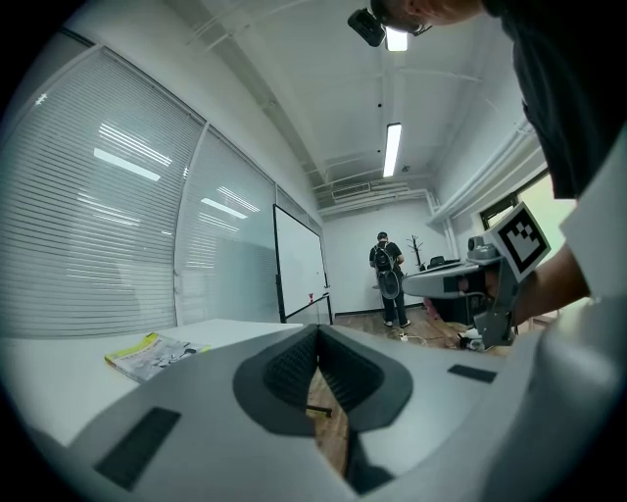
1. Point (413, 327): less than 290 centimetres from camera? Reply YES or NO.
YES
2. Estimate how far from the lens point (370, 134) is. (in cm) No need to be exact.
222 centimetres
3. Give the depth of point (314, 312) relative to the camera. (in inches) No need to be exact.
90 inches
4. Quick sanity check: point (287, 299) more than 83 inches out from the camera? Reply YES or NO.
NO
